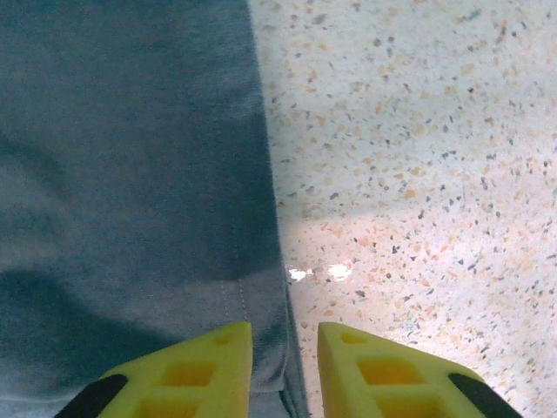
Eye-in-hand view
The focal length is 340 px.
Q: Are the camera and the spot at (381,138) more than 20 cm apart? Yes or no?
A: No.
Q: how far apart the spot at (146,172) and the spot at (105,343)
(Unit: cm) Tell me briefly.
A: Somewhere around 6.5 cm.
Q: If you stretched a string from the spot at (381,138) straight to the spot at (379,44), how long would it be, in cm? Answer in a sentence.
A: That's roughly 3.1 cm.
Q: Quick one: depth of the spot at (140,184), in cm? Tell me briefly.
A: Maybe 11.0 cm.
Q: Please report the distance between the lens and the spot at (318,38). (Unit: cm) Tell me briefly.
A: Close to 10.9 cm.
